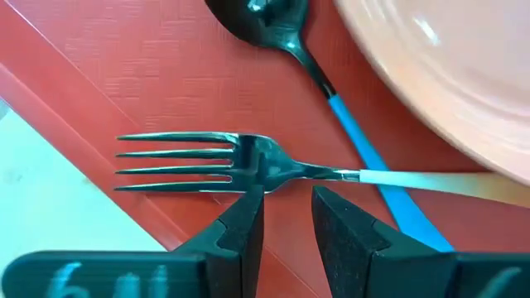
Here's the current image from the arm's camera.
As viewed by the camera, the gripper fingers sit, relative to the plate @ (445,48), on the left.
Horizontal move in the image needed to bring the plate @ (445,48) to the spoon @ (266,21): left.
